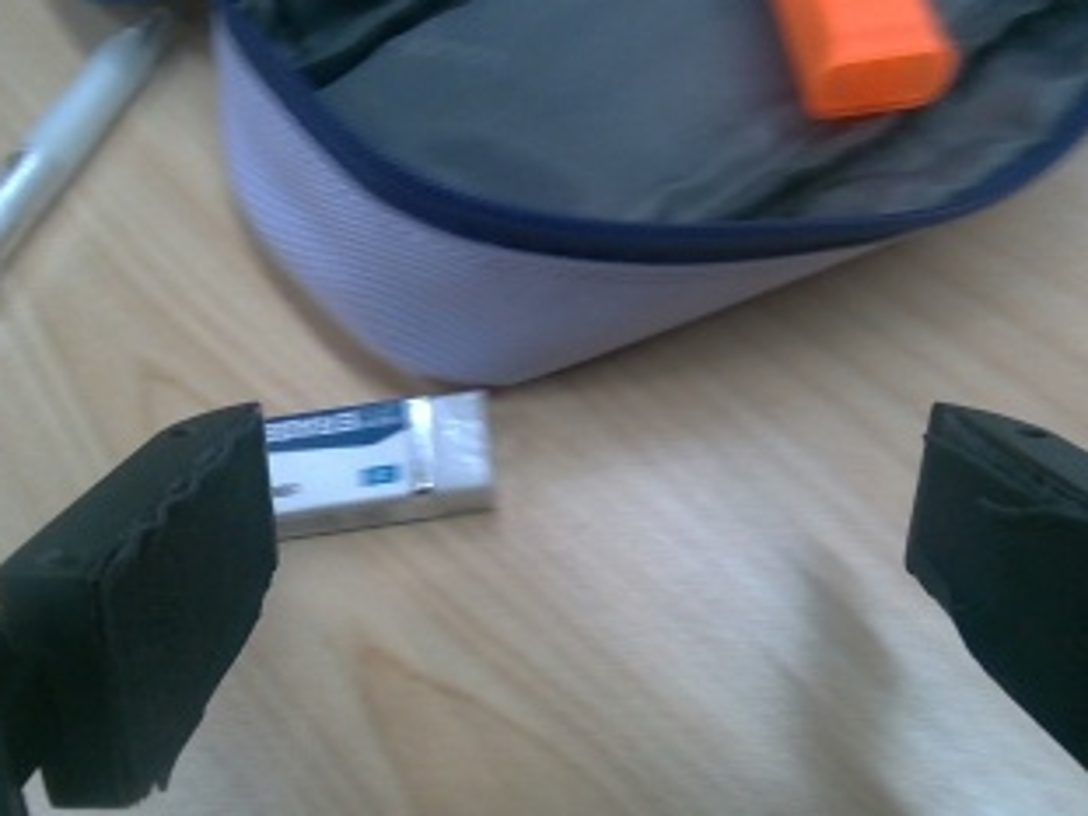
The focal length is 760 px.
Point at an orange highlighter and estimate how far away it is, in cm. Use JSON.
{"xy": [872, 54], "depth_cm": 13.3}
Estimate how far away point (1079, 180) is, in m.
0.15
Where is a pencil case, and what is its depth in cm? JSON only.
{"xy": [537, 169], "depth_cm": 15.1}
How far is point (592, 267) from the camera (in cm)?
10.8
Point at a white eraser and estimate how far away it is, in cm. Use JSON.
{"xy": [379, 464], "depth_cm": 12.1}
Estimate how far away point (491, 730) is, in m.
0.11
